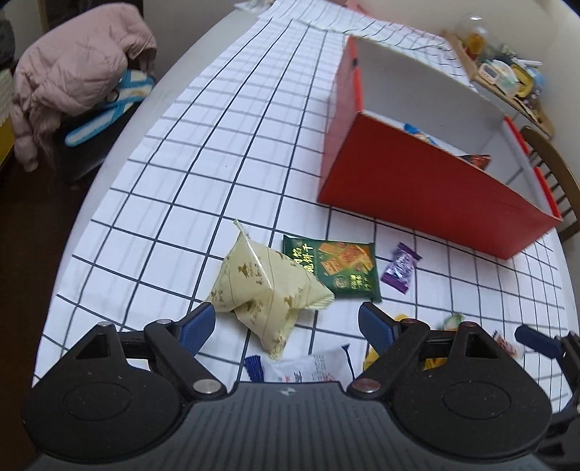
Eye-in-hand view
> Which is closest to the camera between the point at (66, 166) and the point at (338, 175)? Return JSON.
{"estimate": "point at (338, 175)"}
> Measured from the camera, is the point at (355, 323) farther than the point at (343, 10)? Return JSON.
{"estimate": false}
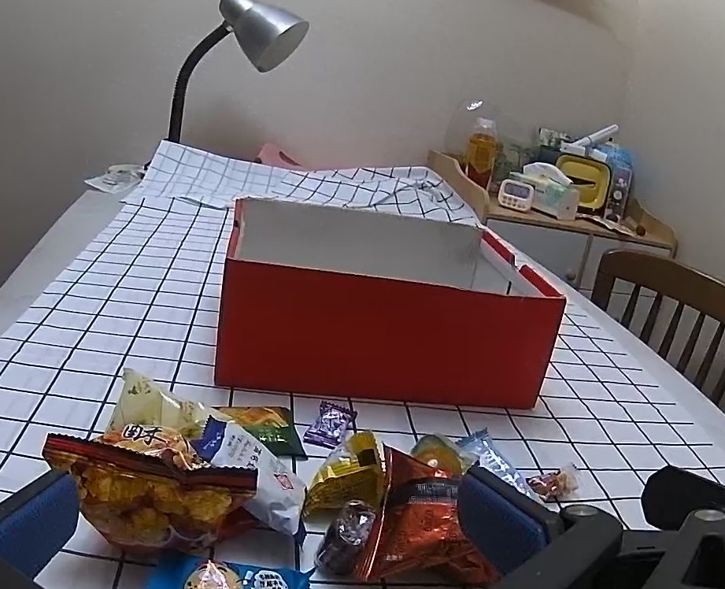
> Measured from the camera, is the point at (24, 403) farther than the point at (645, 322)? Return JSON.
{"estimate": false}
